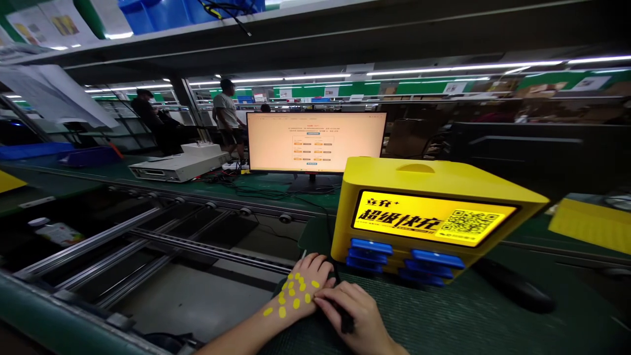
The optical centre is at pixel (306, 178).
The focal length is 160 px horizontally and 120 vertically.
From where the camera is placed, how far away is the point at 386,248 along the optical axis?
276 mm

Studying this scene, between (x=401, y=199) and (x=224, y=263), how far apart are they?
3.849 feet

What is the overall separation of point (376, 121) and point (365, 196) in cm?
50.4

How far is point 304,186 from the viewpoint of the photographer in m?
0.709

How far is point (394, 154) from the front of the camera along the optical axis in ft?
6.771

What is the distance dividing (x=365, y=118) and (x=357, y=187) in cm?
49.9

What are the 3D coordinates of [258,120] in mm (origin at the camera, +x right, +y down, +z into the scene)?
(-190, -306, 620)

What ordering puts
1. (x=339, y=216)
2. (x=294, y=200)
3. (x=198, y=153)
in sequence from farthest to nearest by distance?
1. (x=198, y=153)
2. (x=294, y=200)
3. (x=339, y=216)

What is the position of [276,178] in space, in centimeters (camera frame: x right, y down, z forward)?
(-15.3, -0.3, 81.7)

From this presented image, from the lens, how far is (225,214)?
1.289 metres

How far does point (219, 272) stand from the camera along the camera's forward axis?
3.242ft

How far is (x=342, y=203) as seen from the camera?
0.266 metres

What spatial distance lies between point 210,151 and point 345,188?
934 mm

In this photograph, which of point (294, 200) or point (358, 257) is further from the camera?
point (294, 200)

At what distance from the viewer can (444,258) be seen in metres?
0.254

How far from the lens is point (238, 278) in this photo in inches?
38.39

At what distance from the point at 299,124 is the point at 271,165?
246mm

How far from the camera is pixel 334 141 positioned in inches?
24.45

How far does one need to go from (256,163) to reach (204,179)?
312 millimetres

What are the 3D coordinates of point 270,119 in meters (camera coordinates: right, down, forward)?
(-0.142, -0.309, 0.618)

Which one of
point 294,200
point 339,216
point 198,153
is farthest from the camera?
point 198,153
